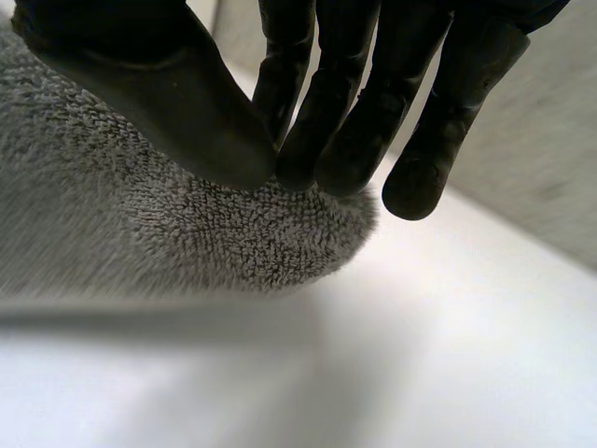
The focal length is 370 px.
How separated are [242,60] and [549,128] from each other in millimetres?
632

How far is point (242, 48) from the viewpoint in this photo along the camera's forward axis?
836 mm

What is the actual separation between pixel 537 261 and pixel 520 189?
0.119 meters

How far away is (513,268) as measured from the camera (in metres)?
0.440

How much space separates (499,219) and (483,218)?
52mm

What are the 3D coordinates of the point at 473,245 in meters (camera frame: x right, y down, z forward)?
(0.221, 0.030, 0.454)

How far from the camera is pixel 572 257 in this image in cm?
51.3

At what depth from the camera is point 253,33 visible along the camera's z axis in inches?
31.65

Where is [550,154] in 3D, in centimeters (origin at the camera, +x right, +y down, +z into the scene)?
(35.4, -9.2, 50.5)

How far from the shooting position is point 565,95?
1.579 feet

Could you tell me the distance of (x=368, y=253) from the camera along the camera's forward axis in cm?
36.9

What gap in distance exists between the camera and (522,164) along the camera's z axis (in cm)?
52.8

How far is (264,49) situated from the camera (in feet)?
2.610

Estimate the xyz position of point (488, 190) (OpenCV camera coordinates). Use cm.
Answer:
(29.9, -4.6, 56.5)

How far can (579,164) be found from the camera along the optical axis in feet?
1.596

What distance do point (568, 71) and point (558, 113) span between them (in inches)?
2.07

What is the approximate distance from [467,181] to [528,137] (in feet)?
0.336

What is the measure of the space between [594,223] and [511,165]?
0.423ft
